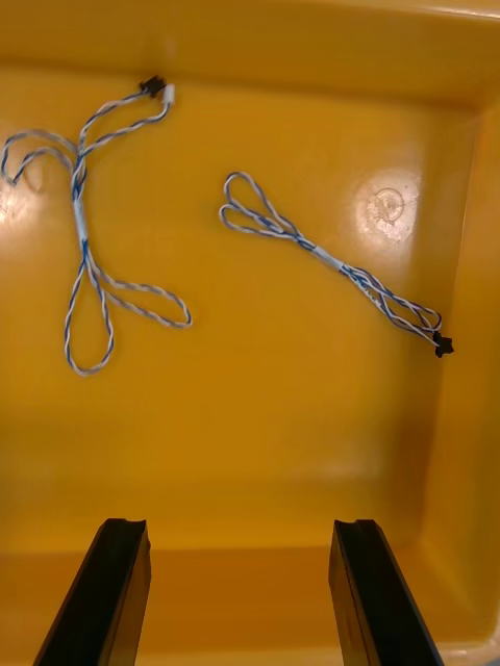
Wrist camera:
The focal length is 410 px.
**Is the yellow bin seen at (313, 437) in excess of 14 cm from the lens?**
Yes.

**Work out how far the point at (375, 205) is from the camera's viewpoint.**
That's 22.6 cm.

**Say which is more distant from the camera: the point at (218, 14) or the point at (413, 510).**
It would be the point at (413, 510).

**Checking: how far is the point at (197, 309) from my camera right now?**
22.6 cm from the camera.

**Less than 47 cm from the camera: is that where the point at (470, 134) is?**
Yes.

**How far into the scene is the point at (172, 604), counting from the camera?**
Roughly 22.7 cm.

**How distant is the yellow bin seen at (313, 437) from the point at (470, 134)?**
roughly 19.3 cm

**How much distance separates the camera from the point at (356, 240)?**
Estimated at 22.9 cm.

